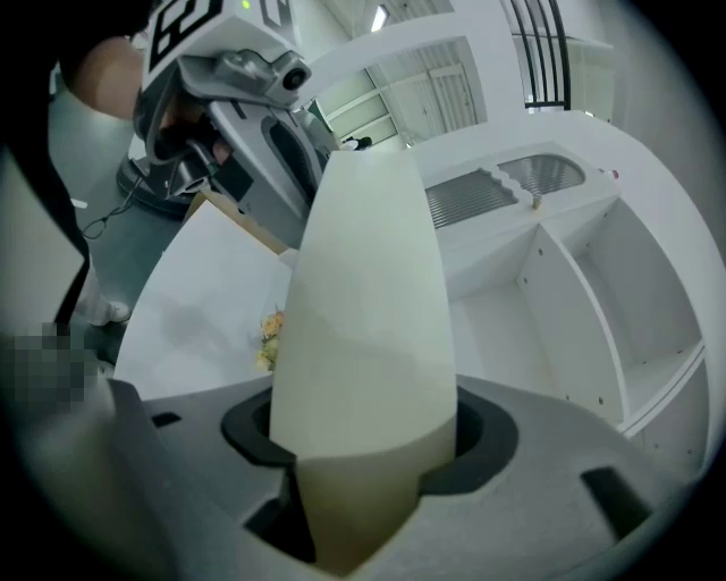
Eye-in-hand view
Does the point at (328, 262) lie beyond 30 mm of the camera?
yes

Estimate depth: the small flower sprig at pixel (269, 335).
356 mm

i need the depth for the point at (356, 246)
78 mm

I want to know how far the point at (370, 245) is from the small flower sprig at pixel (269, 335).
380 mm

What distance is there between the slab at pixel (364, 296) and the point at (322, 300)?
17 mm

